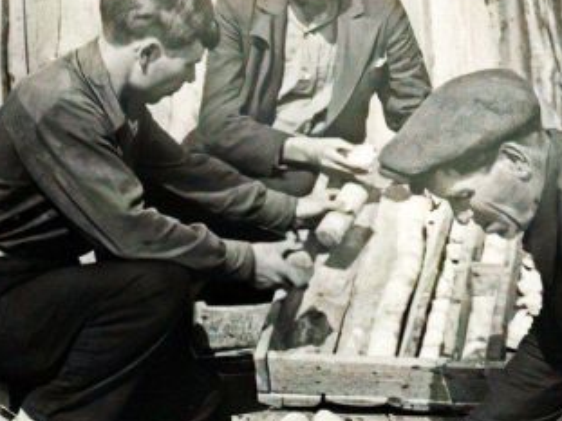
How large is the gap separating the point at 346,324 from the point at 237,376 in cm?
43

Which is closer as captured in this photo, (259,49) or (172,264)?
(172,264)

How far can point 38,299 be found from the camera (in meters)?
3.80

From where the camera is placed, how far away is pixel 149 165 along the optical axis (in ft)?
13.5

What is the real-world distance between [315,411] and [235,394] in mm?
564

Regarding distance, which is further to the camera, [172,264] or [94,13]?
[94,13]

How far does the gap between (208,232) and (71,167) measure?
0.42m

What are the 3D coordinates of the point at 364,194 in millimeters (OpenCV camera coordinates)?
(306, -60, 4904)

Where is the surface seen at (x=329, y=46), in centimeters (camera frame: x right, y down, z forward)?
(18, -59, 483)

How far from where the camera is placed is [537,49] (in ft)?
17.7

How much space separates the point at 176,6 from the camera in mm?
3899

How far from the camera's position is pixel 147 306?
376cm

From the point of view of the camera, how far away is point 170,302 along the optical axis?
3781mm

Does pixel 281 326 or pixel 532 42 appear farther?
pixel 532 42

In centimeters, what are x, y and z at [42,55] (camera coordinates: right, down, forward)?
(-85, -56, 493)

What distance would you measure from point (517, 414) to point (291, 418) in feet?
2.43

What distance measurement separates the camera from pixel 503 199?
2.89 m

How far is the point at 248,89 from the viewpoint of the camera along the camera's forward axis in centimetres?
481

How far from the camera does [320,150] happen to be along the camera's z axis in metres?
4.82

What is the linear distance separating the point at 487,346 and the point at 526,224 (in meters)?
1.28

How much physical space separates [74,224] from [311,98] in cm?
134
